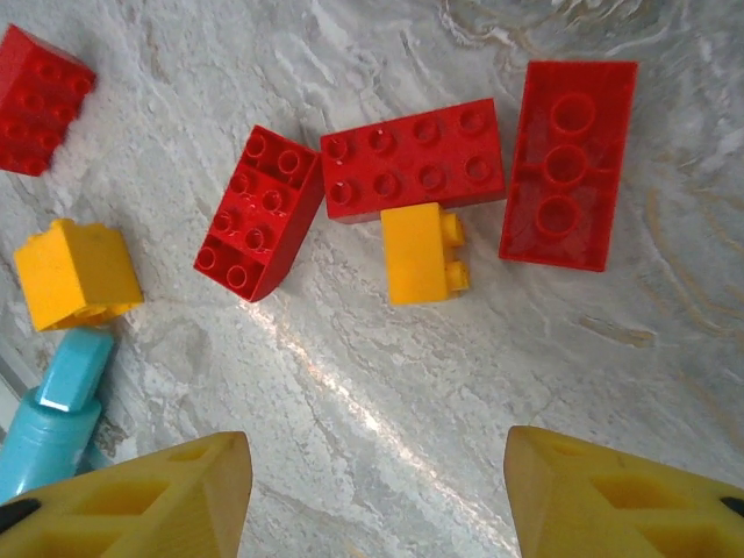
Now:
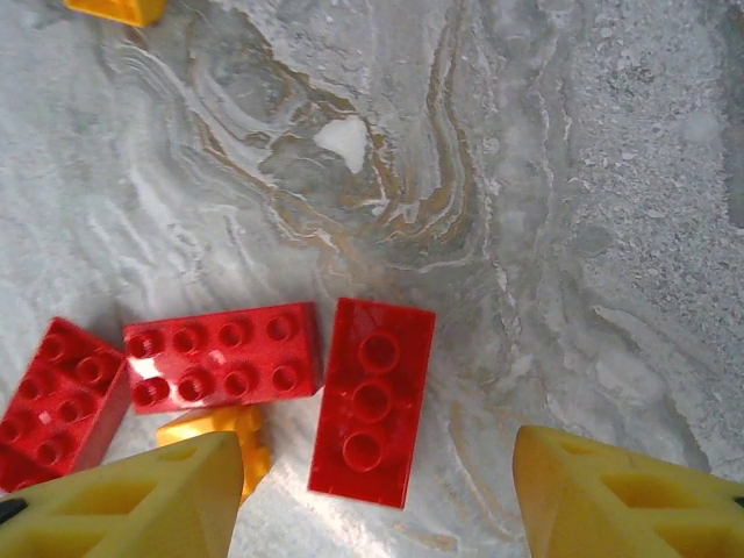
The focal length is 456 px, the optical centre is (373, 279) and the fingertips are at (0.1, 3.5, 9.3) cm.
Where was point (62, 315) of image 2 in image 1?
[260, 125]
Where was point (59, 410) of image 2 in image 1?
[262, 202]
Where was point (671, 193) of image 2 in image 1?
out of view
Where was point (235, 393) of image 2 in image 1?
[428, 189]
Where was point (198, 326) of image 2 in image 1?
[388, 129]
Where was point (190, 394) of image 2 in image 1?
[383, 193]
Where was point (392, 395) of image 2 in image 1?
[587, 158]
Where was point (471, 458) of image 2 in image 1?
[670, 247]
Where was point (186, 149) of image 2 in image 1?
out of view
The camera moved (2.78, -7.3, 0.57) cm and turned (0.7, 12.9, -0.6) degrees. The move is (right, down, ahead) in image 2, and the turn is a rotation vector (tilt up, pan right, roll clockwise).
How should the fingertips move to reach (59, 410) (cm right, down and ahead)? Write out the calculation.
Same point in image 1: (262, 202)
Lens distortion: small
With the camera's turn undone = (262, 202) rotated by (-0.7, -12.9, 0.6) degrees = (146, 200)
Parallax in y = 200 − 410 = -210 px
Pixels from centre = 200 − 279 = -79 px
Depth = (focal length × move down − pixels from centre × move ahead) / parallax = (456 × (-7.3) − (-79) × 0.57) / (-210) = (-3328.8 − (-45.03)) / (-210) = -3283.77 / (-210) = 15.6 cm
Right of the camera ≈ -10.9 cm
Down from the camera ≈ 4.6 cm
Offset = (right, down, depth) − fingertips = (-10.9, 4.6, 15.6) − (0.1, 3.5, 9.3) = (-11.0, 1.1, 6.3) cm
Would closing now pinch that exact spot? no
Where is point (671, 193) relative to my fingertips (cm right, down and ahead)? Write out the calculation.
Same point in image 1: out of view, so can't triangulate
Depth by eye ≈ 16.0 cm
Right of the camera ≈ 10.6 cm
Down from the camera ≈ -3.1 cm
Offset = (right, down, depth) − fingertips = (10.6, -3.1, 16.0) − (0.1, 3.5, 9.3) = (10.5, -6.6, 6.7) cm
Would closing now pinch that exact spot? no
